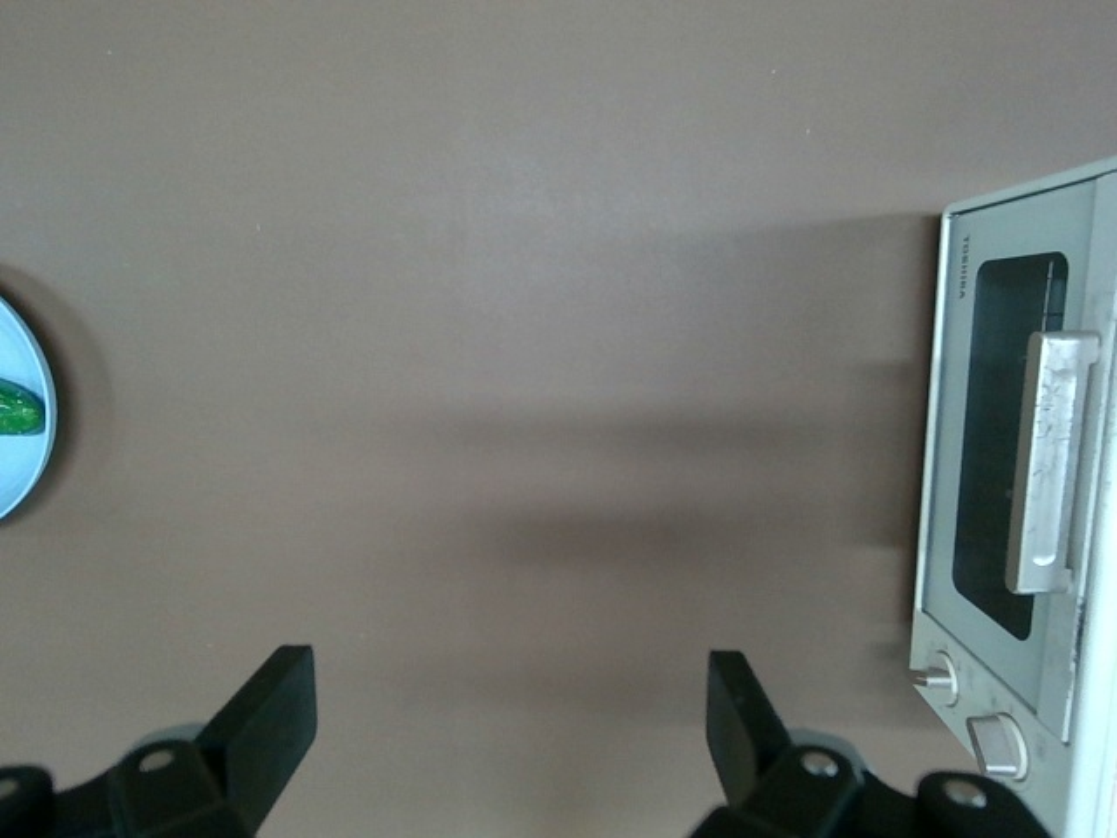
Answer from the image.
**Question:** Compute the real length of the handle.
**Answer:** Approx. 13.6 cm.

**Question:** Determine whether the handle or the door is closer to the camera.
**Answer:** The handle.

**Question:** Distance between the door @ [978, 446] and the handle @ [1051, 461] please
**Answer:** Approx. 11.0 cm.

**Question:** Where along the depth axis is the oven, counting from the camera?
**Answer:** Approx. 32.2 cm.

